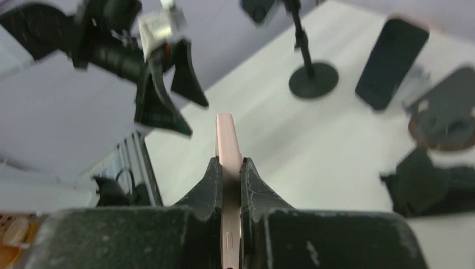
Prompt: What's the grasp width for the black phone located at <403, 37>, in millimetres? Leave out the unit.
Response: 70

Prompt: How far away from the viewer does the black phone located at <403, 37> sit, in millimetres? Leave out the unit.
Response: 362

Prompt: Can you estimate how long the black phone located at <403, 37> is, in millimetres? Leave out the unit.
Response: 143

